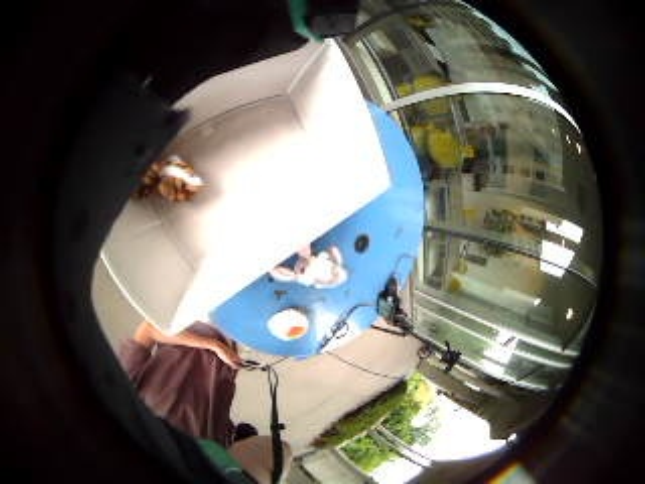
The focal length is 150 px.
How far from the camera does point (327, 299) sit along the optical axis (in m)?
0.510

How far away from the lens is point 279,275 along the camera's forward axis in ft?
1.217

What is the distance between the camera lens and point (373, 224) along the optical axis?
545 millimetres

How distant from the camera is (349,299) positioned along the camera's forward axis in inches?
22.54

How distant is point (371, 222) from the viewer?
1.764 feet

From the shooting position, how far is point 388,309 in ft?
2.033

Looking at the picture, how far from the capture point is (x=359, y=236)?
516mm

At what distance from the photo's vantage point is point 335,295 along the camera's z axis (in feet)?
1.724

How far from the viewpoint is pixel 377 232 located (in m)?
0.567
